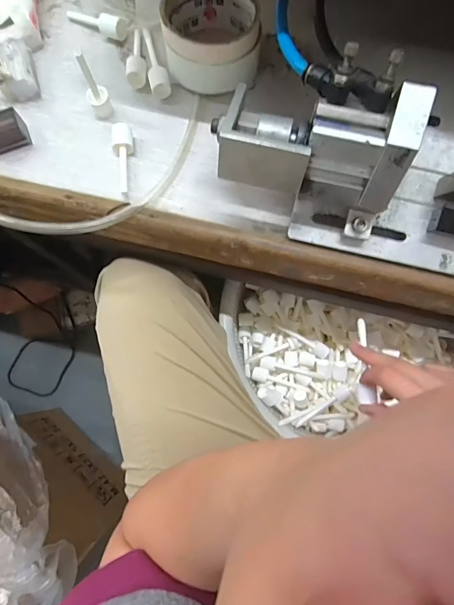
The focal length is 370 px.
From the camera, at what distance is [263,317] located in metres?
0.516

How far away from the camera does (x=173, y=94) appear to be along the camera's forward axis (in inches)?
13.92

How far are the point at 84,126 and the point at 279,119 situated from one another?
20.0 cm

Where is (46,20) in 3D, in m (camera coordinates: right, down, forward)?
(-0.182, -0.284, 0.370)

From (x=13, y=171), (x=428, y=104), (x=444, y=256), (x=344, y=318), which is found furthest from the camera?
(x=344, y=318)

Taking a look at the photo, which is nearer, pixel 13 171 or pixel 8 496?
pixel 13 171

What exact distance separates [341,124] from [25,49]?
311mm

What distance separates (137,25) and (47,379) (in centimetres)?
90.3

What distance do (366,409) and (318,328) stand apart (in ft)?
0.556

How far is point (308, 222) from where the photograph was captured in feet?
1.004

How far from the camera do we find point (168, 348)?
363 millimetres

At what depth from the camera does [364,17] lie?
0.322 meters

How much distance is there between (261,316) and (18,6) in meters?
0.418

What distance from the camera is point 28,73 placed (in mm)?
335

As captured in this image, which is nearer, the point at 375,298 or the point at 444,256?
the point at 444,256

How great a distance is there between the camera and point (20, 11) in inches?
13.19

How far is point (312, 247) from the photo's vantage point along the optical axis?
30.9 centimetres

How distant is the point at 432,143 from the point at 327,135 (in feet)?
0.373

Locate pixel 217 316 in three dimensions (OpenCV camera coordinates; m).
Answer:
(-0.013, 0.018, 0.480)

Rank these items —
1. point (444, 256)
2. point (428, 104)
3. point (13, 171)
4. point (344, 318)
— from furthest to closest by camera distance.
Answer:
point (344, 318) > point (13, 171) > point (444, 256) > point (428, 104)

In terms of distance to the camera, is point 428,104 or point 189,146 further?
point 189,146

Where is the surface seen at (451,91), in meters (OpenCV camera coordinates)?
(0.181, -0.170, 0.297)

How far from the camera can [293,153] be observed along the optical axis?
24.0cm
